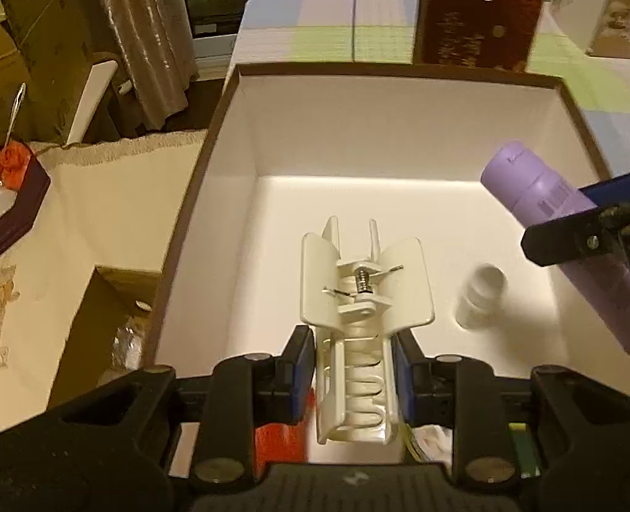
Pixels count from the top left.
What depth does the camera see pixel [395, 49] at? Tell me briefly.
Looks like 19.2 in.

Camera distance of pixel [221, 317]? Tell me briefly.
11.0 in.

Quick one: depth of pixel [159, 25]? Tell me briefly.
Depth: 51.8 in.

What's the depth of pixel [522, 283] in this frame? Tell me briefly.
Estimated at 12.2 in.

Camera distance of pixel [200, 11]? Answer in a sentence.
That's 74.1 in.

